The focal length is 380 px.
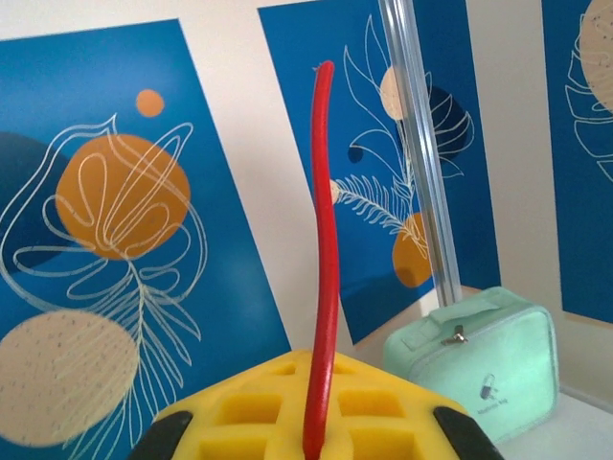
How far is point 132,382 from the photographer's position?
521 millimetres

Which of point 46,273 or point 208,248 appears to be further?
point 208,248

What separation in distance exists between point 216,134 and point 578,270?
2.052ft

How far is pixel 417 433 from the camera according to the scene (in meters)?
0.06

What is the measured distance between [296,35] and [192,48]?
17.5 cm

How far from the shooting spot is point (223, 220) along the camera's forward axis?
0.57 m

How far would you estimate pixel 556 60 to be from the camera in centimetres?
53.8

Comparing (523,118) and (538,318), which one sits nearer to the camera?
(538,318)

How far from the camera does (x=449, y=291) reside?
0.84 m

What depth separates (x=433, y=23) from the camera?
0.66 metres

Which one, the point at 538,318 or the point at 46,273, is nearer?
the point at 46,273

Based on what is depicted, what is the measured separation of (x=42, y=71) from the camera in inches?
17.03

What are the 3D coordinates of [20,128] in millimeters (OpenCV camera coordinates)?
(-328, -115, 427)

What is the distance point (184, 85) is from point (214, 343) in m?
0.38

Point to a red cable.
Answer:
[326,240]

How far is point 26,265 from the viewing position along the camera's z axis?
44.1 cm

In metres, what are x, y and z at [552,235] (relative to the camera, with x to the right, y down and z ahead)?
(0.418, 0.010, 0.637)
